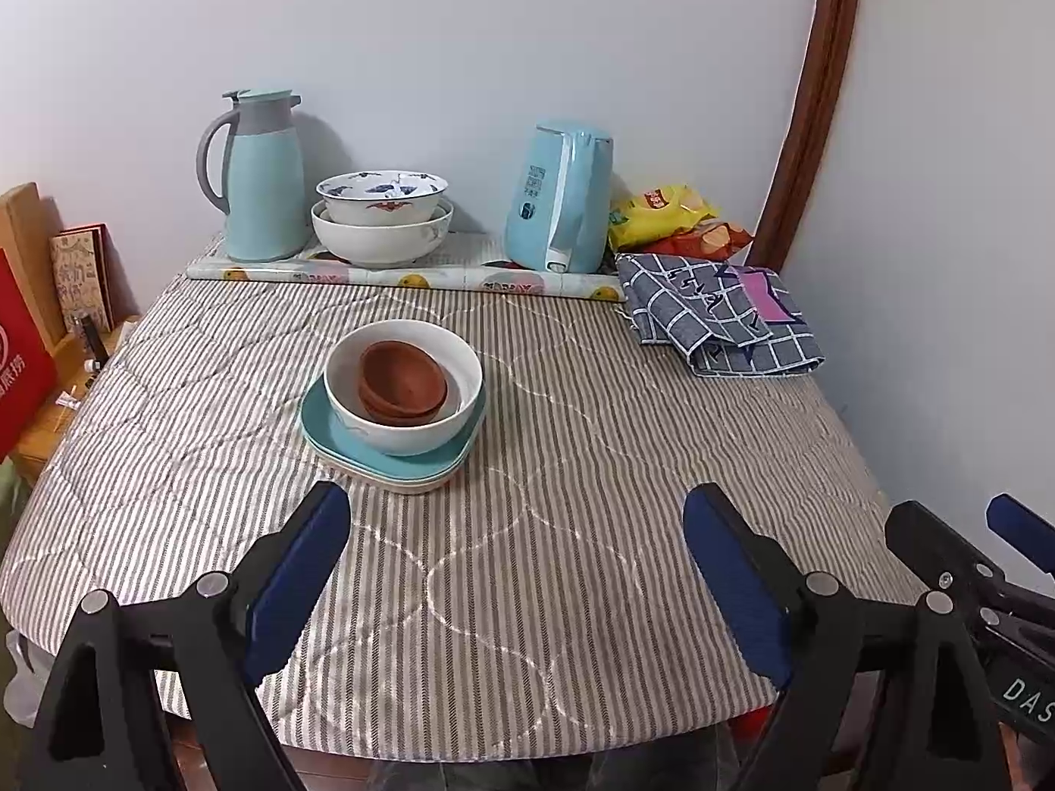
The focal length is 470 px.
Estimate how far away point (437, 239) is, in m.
0.59
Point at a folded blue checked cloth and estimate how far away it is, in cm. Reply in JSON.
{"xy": [721, 311], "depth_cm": 56.8}
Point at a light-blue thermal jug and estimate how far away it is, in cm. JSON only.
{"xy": [259, 176], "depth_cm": 51.0}
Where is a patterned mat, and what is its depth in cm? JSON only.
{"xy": [403, 276], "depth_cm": 56.1}
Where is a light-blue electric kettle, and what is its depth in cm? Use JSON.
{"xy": [563, 198], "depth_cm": 52.1}
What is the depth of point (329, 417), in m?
0.37
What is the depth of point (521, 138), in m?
0.66
